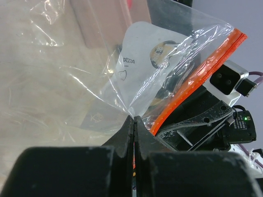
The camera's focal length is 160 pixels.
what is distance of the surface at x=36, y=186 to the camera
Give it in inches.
1.2 in

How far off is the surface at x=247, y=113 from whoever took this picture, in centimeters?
28.3 cm

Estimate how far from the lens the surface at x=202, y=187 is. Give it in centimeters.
2.9 cm

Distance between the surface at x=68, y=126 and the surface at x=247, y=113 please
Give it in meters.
0.342 m

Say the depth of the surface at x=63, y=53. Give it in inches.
13.6 in

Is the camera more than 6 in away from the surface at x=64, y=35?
yes

